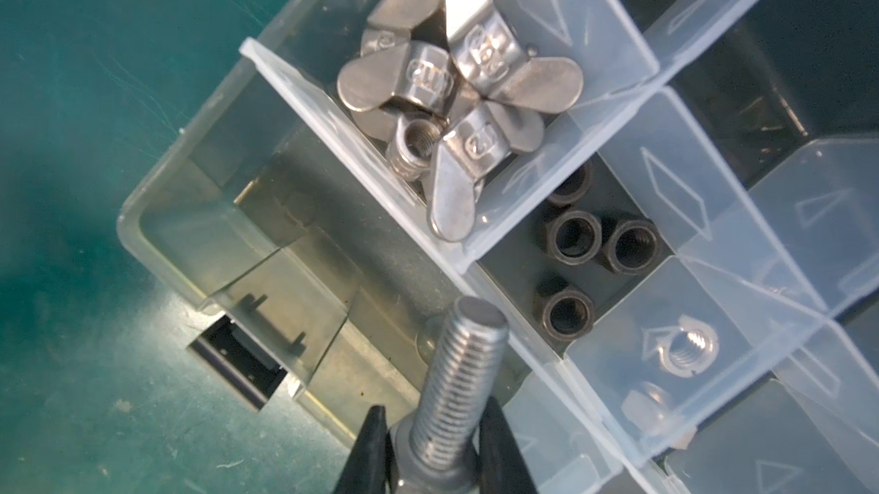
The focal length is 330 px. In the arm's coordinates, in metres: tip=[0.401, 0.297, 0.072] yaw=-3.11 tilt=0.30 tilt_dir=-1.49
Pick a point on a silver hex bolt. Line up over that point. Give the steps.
Silver hex bolt: pixel (455, 396)
Going straight down, the gripper lands at: (416, 434)
Offset right in the image ≈ 0.010 m
Offset up in the image ≈ 0.022 m
Image right, in the arm's axes = (cos(yaw), sin(yaw)) = (cos(-3.11), sin(-3.11)) = (-1.000, -0.032)
Image up, in the arm's axes = (-sin(yaw), cos(yaw)) = (0.032, -1.000)
Move = offset right · image right + offset up · image up = 0.010 · (-1.000, -0.032) + 0.022 · (0.032, -1.000) = (-0.009, -0.022) m
Goal = tip + move = (0.401, 0.297) + (-0.009, -0.022) = (0.392, 0.275) m
Length of the move = √((-0.009)² + (-0.022)²) = 0.024 m
Lined up already (within 0.02 m)? 0.024 ≥ 0.02, so no
